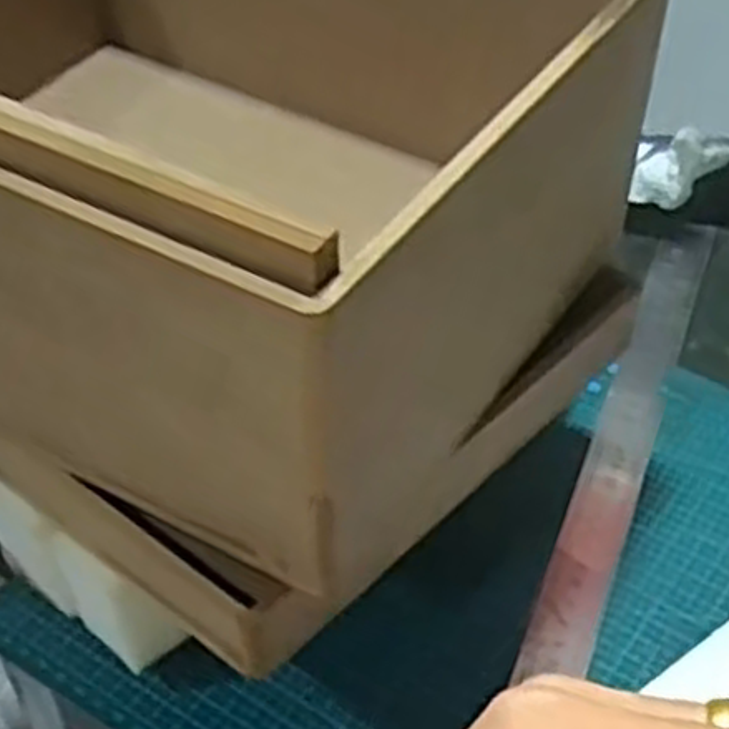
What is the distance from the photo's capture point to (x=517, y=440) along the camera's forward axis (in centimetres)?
42.1

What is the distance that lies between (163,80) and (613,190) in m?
0.209

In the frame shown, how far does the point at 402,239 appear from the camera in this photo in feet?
0.939

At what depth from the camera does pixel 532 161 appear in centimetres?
34.7

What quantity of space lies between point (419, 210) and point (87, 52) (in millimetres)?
300

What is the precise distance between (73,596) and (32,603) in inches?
1.26

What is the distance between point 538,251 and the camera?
1.266 ft

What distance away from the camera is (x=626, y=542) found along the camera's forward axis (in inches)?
19.01

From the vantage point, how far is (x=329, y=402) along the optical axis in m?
0.291

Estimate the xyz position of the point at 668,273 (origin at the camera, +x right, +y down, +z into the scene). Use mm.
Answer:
(159, -45, 617)

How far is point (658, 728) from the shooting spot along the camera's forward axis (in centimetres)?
19.3

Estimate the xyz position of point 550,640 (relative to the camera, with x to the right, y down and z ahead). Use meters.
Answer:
(0.074, 0.110, 0.452)

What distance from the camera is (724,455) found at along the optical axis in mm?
521

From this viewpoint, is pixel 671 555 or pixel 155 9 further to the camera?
pixel 155 9

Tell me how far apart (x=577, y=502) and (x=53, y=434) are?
0.235 meters

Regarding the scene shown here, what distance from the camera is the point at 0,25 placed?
50.7 centimetres

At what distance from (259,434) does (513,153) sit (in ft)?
0.347

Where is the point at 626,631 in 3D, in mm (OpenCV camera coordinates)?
(104, 106, 450)
